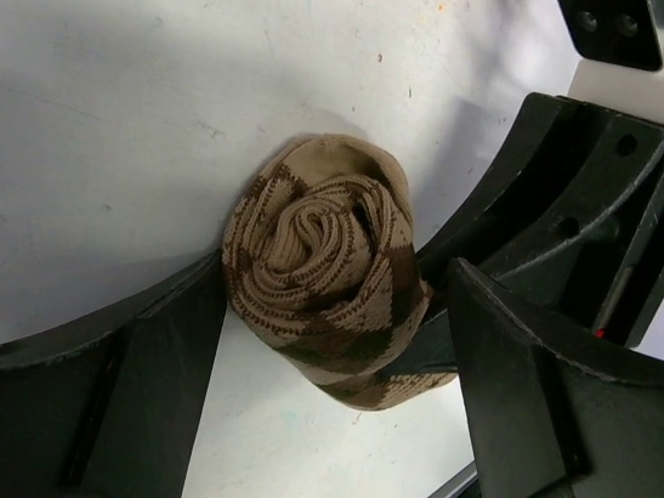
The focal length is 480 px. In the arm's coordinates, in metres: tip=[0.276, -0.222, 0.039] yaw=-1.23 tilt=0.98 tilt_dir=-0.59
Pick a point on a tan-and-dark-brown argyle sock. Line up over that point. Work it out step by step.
Tan-and-dark-brown argyle sock: pixel (325, 284)
Where the gripper would land: (336, 266)
Offset right in the picture ≈ -0.011 m
Offset up in the picture ≈ 0.000 m
Picture right, in the arm's axes = (cos(yaw), sin(yaw)) = (cos(-1.23), sin(-1.23)) = (0.334, -0.942)
Picture up, in the arm's axes = (-sin(yaw), cos(yaw)) = (0.942, 0.334)
Move = offset right × picture right + offset up × picture up = -0.011 × (0.334, -0.942) + 0.000 × (0.942, 0.334) = (-0.004, 0.010) m
New position = tip + move = (0.276, -0.222) + (-0.004, 0.010) = (0.272, -0.212) m
Length of the move = √((-0.004)² + 0.010²) = 0.011 m
Lined up before the move (within 0.02 m)? 0.011 < 0.02, so yes
